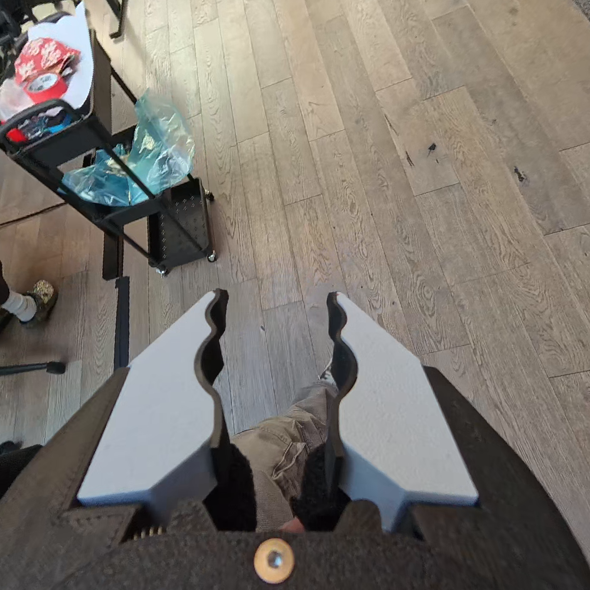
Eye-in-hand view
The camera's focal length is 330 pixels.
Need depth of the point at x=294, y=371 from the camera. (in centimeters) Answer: Around 116.7 centimeters
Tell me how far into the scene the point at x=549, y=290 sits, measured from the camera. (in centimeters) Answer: Around 110.3 centimeters
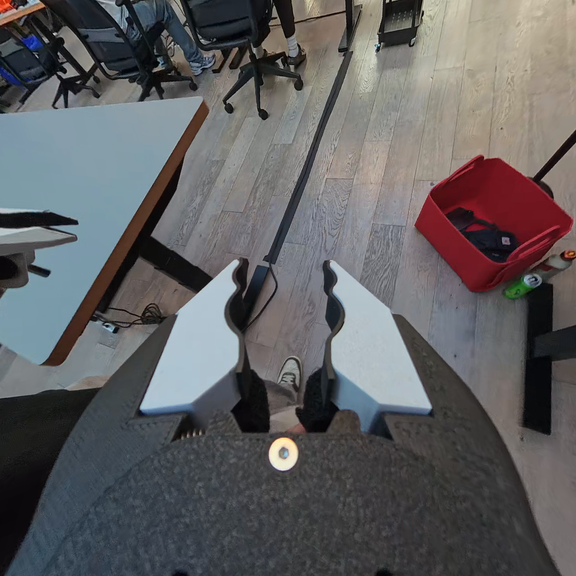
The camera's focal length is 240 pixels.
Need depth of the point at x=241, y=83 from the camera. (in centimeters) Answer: Around 190.1 centimeters
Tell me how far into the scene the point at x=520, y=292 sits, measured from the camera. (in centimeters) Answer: Around 94.0 centimeters
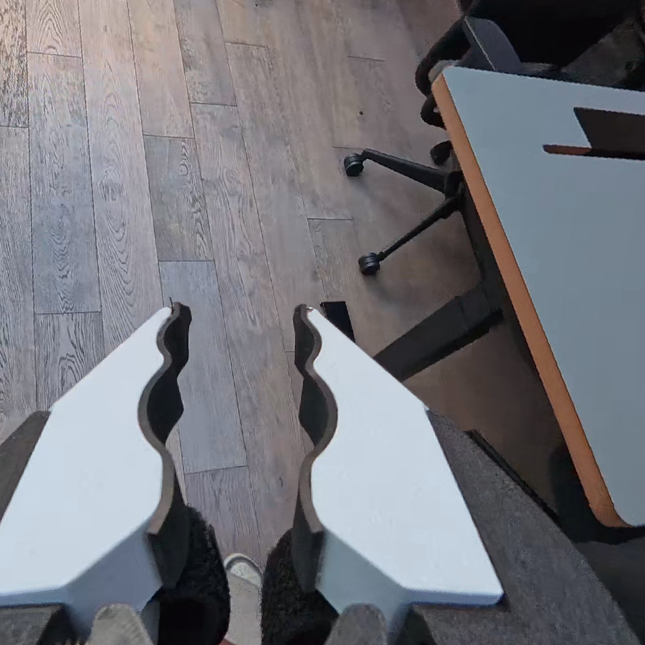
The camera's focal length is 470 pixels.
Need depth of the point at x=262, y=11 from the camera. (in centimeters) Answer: Around 190.5 centimeters
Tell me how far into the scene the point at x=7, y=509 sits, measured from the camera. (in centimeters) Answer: Around 6.4 centimeters
